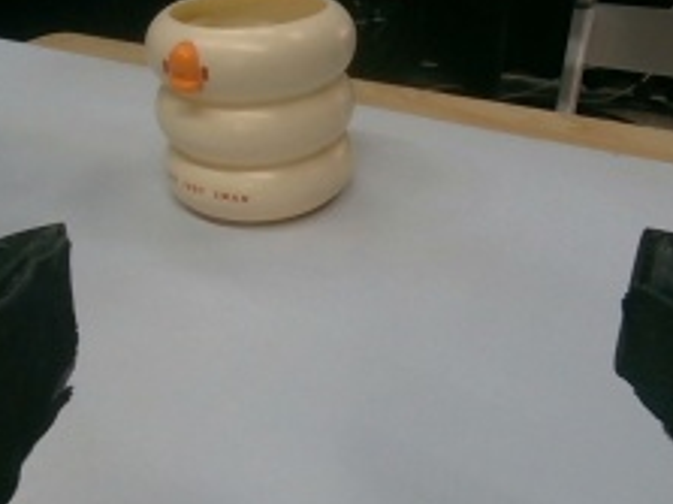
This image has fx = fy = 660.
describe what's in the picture A cream cup with an orange beak-like bump and small red lettering sits on a pale blue-grey tabletop, with dark gripper fingers at the left and right edges.
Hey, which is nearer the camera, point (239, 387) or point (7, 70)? point (239, 387)
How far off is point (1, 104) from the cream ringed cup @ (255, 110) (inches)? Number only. 11.3
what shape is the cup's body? It's round, like three fat rings stacked on top of each other.
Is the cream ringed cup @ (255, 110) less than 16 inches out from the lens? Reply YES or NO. YES
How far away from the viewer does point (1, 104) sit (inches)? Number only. 18.7
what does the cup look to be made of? glazed ceramic, by the look of it
